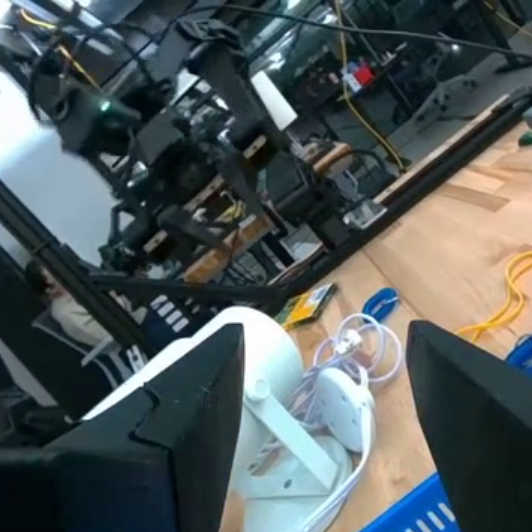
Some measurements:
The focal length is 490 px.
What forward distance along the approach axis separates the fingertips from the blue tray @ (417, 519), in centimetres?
Looks like 9.0 cm.
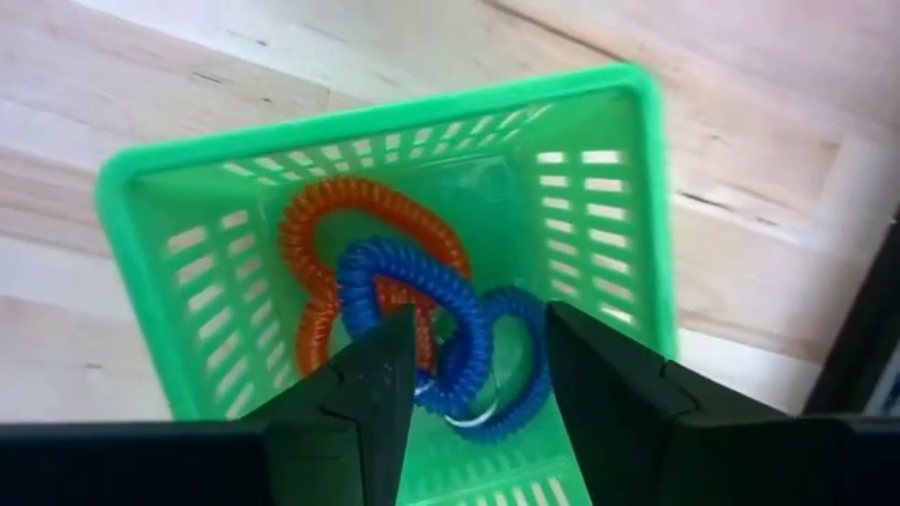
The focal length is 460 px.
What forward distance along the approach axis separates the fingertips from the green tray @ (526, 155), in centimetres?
Looks like 5.2 cm.
